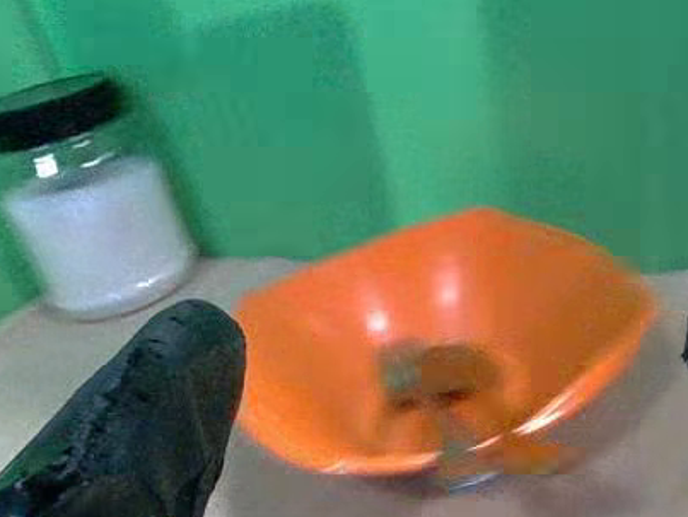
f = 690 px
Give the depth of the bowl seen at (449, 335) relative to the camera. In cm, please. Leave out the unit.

36

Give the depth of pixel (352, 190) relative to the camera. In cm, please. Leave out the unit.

46

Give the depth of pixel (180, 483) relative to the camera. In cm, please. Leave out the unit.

8

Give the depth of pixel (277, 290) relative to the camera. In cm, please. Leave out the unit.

36

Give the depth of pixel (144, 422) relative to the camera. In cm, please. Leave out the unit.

7

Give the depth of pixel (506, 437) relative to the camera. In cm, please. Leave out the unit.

23

